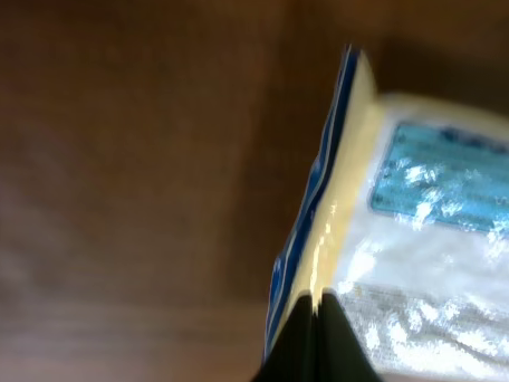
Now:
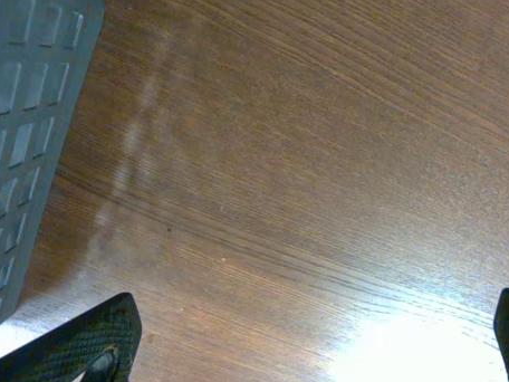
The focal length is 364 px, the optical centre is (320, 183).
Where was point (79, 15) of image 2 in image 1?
out of view
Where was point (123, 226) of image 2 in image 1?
out of view
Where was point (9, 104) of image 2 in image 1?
out of view
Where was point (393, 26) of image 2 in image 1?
out of view
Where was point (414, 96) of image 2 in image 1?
out of view
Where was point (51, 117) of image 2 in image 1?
out of view
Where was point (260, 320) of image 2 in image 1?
out of view
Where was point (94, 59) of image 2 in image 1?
out of view
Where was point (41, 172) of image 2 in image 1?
out of view
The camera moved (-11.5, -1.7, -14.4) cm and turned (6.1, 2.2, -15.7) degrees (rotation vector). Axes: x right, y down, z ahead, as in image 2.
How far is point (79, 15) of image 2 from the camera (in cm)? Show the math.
In image 1: out of view, so can't triangulate
Estimated depth ≈ 21.5 cm
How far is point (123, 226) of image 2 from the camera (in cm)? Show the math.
In image 1: out of view, so can't triangulate
Estimated depth ≈ 30.1 cm
